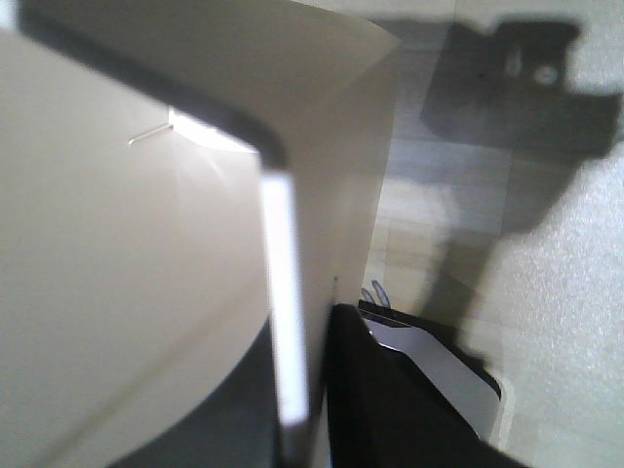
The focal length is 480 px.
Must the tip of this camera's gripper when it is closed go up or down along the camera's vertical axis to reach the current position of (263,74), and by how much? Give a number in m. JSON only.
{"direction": "up", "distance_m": 0.060}

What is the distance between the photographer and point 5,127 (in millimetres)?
352

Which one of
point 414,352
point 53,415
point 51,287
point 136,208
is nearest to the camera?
point 53,415

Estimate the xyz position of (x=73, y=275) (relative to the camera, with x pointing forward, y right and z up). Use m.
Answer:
(0.295, -0.145, -0.035)

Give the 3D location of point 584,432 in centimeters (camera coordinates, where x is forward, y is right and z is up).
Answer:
(67.9, 38.0, -30.1)

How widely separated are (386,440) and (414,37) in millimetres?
713

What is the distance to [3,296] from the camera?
0.249m

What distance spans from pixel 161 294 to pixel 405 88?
534mm

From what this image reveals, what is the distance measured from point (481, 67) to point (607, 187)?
0.226 metres

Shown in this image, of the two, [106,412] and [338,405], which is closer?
[338,405]

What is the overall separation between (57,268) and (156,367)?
91 millimetres

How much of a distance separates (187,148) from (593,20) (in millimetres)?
512

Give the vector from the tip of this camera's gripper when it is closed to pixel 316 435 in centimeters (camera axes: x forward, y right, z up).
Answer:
(-1.3, 0.1, -1.8)

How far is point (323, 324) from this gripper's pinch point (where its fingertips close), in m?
0.017

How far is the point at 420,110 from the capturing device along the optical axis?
71.5cm

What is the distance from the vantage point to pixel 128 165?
438mm

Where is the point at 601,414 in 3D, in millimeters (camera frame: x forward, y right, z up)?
(666, 396, -271)

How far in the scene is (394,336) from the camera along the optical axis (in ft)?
2.576

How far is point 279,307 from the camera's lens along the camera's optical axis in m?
0.092

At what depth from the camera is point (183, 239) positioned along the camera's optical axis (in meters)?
0.377

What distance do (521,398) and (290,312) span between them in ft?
2.401

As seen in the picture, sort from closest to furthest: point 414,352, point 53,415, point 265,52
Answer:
point 265,52 → point 53,415 → point 414,352

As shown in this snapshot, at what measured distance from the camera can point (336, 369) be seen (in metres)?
0.088

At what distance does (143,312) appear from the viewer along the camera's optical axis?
29.1cm

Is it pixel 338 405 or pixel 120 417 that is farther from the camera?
pixel 120 417

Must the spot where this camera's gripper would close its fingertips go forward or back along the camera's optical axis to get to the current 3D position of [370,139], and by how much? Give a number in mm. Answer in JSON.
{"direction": "forward", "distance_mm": 52}

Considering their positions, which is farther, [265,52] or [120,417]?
[120,417]
